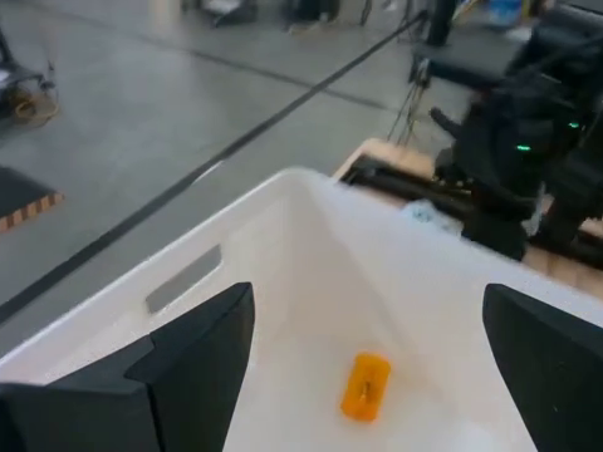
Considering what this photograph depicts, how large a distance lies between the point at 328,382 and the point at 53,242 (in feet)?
5.78

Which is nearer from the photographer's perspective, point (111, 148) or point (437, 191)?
point (437, 191)

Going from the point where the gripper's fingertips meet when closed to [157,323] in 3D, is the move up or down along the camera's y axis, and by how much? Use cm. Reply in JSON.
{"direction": "down", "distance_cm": 5.7}

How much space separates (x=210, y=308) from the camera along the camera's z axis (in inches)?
3.51

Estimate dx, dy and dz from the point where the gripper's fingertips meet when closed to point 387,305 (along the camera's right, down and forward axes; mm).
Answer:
(73, 64, 316)

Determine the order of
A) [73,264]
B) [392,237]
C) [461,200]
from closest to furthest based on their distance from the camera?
[392,237], [461,200], [73,264]

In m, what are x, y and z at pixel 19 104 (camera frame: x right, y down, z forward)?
(-1.741, -0.751, 2.652)

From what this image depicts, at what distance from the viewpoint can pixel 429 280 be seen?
377 millimetres

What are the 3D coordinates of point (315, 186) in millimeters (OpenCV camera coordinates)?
(15, -39, 405)

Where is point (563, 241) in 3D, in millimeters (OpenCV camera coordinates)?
(431, 26, 633)

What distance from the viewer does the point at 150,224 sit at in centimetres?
194.6

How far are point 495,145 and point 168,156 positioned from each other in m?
2.24

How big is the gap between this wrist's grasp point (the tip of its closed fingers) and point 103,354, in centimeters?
24.9

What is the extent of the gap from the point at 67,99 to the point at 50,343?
10.017 ft

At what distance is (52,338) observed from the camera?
0.829 ft

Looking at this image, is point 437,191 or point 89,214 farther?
point 89,214

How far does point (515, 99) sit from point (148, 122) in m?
2.65

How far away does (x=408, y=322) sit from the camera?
16.41 inches

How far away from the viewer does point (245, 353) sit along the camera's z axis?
3.90 inches

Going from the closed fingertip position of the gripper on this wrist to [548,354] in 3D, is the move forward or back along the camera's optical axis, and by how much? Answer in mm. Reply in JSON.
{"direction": "back", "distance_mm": 33}

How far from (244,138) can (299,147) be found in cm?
34.5

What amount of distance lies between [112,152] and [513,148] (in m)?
2.41

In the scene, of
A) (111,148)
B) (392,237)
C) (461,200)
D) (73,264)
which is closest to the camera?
(392,237)

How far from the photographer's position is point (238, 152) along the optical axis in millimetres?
2422

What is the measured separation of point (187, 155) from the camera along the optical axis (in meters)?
2.38

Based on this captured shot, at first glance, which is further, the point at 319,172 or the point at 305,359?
the point at 319,172

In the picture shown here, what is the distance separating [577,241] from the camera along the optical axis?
64.9 cm
